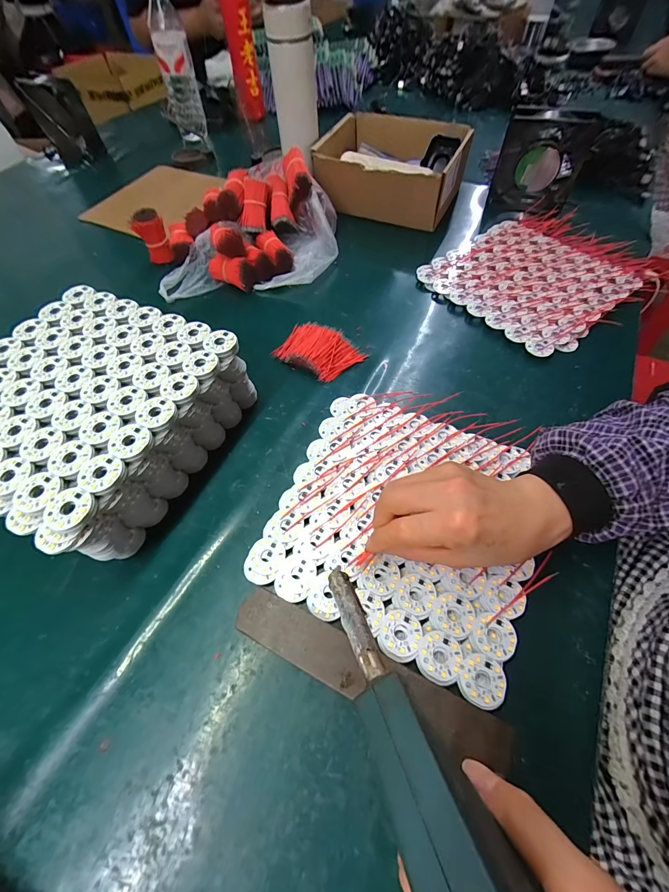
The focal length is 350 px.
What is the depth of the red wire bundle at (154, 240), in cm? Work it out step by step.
Endpoints: (138, 210), (170, 264)
True size ~ 9.5 cm
Apparent size = sqrt((170 - 138)**2 + (264 - 210)**2) = 63 px
Distance = focal length * true size / apparent size = 350 * 9.5 / 63 = 52.8 cm
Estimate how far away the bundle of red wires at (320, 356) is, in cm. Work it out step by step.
Endpoints: (293, 328), (361, 363)
True size ~ 9.5 cm
Apparent size = sqrt((361 - 293)**2 + (363 - 328)**2) = 76 px
Distance = focal length * true size / apparent size = 350 * 9.5 / 76 = 43.8 cm
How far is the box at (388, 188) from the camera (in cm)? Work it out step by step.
Endpoints: (311, 150), (462, 180)
True size ~ 26.6 cm
Apparent size = sqrt((462 - 311)**2 + (180 - 150)**2) = 154 px
Distance = focal length * true size / apparent size = 350 * 26.6 / 154 = 60.5 cm
